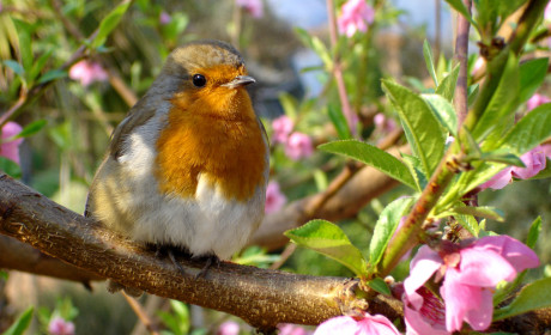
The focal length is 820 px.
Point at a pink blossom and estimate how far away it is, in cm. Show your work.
Location: (88, 72)
Edges: (70, 71), (107, 74)
Apparent span = sqrt((107 - 70)**2 + (74 - 71)**2) = 37 px
Actual span ~ 3.2 cm
Distance from the camera = focal length * actual span / apparent span = 820 * 3.2 / 37 = 70.9 cm
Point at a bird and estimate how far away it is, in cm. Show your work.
Location: (188, 157)
Edges: (162, 245), (222, 42)
Apparent span = sqrt((222 - 162)**2 + (245 - 42)**2) = 212 px
Actual span ~ 9.7 cm
Distance from the camera = focal length * actual span / apparent span = 820 * 9.7 / 212 = 37.5 cm
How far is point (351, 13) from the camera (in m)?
0.544
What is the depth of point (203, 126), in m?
0.382
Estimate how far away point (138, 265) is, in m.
0.312
